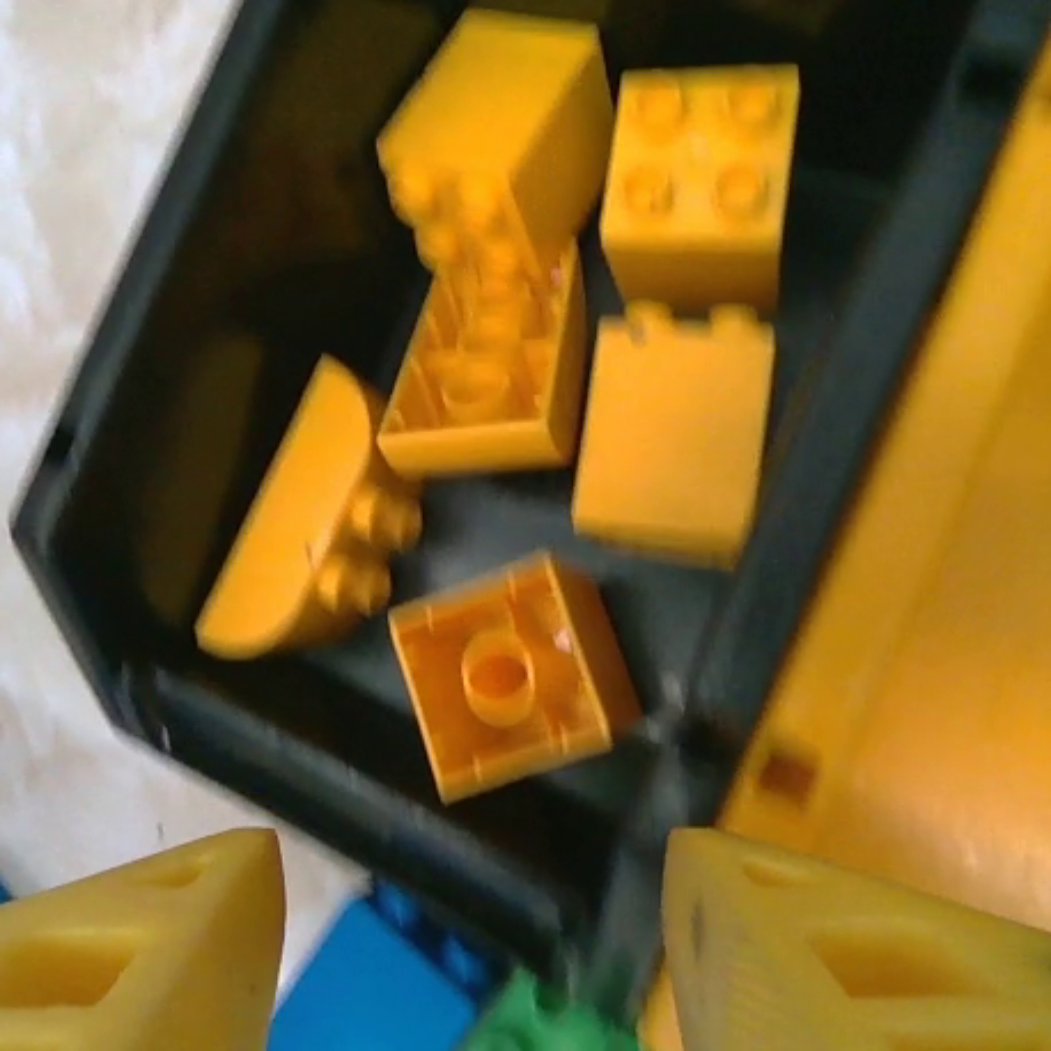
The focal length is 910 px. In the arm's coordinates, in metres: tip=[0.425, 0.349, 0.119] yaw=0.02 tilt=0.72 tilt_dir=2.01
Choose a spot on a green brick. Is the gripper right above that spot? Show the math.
Green brick: at (531, 1029)
Where the gripper would land: (632, 795)
Offset right in the image ~ -0.018 m
Offset up in the image ~ -0.042 m
Image right, in the arm's axes = (cos(yaw), sin(yaw)) = (cos(0.02), sin(0.02)) = (1.000, 0.020)
Image up, in the arm's axes = (-sin(yaw), cos(yaw)) = (-0.020, 1.000)
Move = offset right * image right + offset up * image up = -0.018 * (1.000, 0.020) + (-0.042) * (-0.020, 1.000) = (-0.017, -0.042) m
Goal = tip + move = (0.425, 0.349) + (-0.017, -0.042) = (0.408, 0.307) m
Distance to move = sqrt((-0.017)**2 + (-0.042)**2) = 0.045 m
Lined up (within 0.02 m)? 0.045 >= 0.02, so no
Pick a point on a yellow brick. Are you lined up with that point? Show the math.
Yellow brick: at (705, 138)
Where the gripper would land: (632, 795)
Offset right in the image ~ 0.024 m
Offset up in the image ~ 0.117 m
Image right, in the arm's axes = (cos(yaw), sin(yaw)) = (cos(0.02), sin(0.02)) = (1.000, 0.020)
Image up, in the arm's axes = (-sin(yaw), cos(yaw)) = (-0.020, 1.000)
Move = offset right * image right + offset up * image up = 0.024 * (1.000, 0.020) + 0.117 * (-0.020, 1.000) = (0.022, 0.117) m
Goal = tip + move = (0.425, 0.349) + (0.022, 0.117) = (0.447, 0.466) m
Distance to move = sqrt(0.022**2 + 0.117**2) = 0.119 m
Lined up (within 0.02 m)? 0.119 >= 0.02, so no
